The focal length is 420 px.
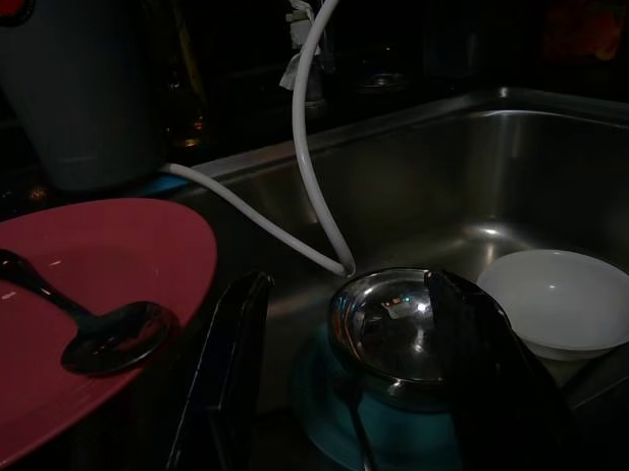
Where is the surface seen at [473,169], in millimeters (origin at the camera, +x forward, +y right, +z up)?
(528, 202, 84)

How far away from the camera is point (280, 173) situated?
0.441 metres

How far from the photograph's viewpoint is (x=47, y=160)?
351 millimetres

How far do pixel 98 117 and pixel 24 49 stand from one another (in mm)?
62

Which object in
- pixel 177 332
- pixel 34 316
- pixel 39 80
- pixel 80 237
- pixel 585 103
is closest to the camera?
pixel 177 332

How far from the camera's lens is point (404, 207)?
512mm

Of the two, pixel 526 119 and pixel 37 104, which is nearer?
pixel 37 104

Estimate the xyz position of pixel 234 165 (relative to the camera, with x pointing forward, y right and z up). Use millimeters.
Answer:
(432, -82, 73)

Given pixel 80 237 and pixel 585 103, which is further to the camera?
pixel 585 103

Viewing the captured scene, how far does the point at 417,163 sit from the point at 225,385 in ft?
1.526

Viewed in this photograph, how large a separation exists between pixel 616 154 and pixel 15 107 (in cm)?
55.6

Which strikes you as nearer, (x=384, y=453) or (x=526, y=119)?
(x=384, y=453)

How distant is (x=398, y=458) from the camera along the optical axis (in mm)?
329

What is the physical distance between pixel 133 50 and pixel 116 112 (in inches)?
2.15

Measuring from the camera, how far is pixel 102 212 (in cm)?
27.6

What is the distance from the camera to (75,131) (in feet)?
1.095

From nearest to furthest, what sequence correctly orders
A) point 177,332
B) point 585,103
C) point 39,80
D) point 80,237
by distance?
point 177,332 < point 80,237 < point 39,80 < point 585,103

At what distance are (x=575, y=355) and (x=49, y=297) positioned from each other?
1.349 feet

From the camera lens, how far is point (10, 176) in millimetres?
422

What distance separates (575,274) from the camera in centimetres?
45.2

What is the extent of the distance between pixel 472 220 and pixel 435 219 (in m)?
0.055

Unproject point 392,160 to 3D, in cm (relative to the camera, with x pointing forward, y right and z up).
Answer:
(48.4, 9.1, 8.8)

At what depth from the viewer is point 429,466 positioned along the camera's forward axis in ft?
1.053
